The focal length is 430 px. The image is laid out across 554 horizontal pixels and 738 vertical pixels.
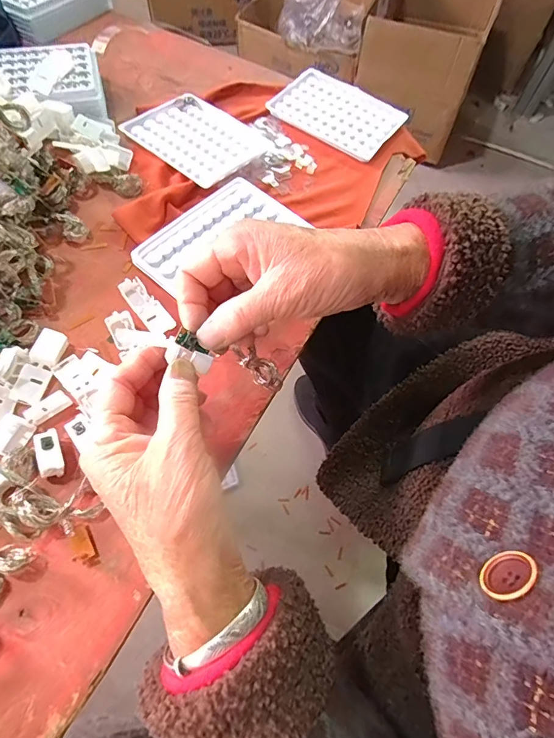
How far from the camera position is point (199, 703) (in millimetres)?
175

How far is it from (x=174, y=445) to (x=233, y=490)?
62.2 cm

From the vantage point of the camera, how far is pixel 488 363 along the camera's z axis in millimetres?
419

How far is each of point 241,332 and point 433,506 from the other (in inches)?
5.62

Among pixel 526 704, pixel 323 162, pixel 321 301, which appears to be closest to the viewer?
pixel 526 704

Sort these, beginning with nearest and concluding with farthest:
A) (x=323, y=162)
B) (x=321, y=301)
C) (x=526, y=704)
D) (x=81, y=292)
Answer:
(x=526, y=704)
(x=321, y=301)
(x=81, y=292)
(x=323, y=162)

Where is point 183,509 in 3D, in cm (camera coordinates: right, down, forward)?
(-4.2, 6.3, 19.1)

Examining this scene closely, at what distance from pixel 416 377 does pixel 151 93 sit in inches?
16.68

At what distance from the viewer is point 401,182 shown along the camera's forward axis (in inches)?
17.36

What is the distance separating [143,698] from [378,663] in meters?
0.201

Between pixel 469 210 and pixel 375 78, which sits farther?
pixel 375 78

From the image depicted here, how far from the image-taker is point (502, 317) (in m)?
0.295

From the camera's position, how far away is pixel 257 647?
0.185 meters

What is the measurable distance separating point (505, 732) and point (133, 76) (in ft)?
2.025

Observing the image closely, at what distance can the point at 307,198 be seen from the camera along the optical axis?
1.345 feet

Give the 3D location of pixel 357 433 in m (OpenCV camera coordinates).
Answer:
(0.080, 0.065, 0.429)

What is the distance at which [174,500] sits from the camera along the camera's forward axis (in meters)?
0.192

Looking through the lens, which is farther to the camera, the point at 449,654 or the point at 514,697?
the point at 449,654

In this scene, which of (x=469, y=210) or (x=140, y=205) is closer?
(x=469, y=210)

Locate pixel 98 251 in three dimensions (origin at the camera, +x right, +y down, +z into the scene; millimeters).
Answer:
(-153, -101, 361)

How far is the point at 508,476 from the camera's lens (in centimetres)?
20.3

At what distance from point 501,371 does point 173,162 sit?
350 mm

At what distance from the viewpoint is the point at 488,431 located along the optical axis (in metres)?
0.233
